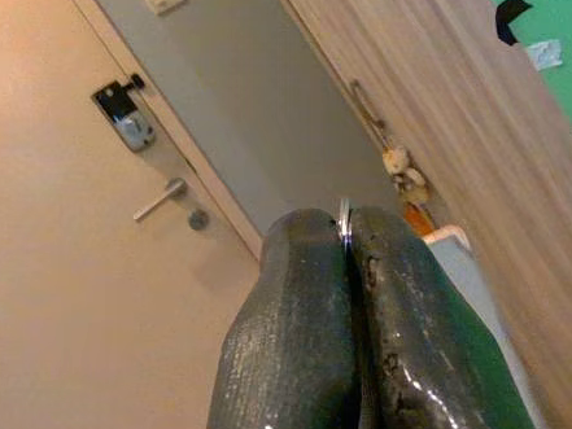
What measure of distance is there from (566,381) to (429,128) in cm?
55.1

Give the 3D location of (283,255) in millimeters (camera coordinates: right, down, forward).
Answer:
(0, 6, 74)

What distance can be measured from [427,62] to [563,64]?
42.1 centimetres

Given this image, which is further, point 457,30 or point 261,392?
point 457,30

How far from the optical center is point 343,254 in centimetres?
7.8

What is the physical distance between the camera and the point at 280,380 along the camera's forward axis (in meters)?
0.06

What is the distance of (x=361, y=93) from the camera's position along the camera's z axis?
1014mm

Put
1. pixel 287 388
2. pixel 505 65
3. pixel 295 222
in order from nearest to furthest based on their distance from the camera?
pixel 287 388 < pixel 295 222 < pixel 505 65

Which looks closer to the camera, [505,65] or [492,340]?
[492,340]

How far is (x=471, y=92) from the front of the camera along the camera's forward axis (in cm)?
75.9

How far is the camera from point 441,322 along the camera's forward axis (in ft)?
0.21

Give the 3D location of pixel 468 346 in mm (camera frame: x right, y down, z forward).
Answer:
(21, 15, 62)

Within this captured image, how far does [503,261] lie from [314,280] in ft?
3.10

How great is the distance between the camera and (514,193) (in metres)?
0.81

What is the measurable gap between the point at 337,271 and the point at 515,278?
0.95 metres

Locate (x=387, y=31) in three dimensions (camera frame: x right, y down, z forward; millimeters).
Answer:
(166, -300, 838)

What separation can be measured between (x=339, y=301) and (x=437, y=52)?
0.78 m

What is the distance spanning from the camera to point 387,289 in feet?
0.23

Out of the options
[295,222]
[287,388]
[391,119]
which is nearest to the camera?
[287,388]

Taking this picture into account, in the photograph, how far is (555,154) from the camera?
0.69m

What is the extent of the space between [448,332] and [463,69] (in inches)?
29.83

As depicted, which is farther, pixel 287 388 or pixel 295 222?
pixel 295 222

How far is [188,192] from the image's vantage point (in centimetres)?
113.0
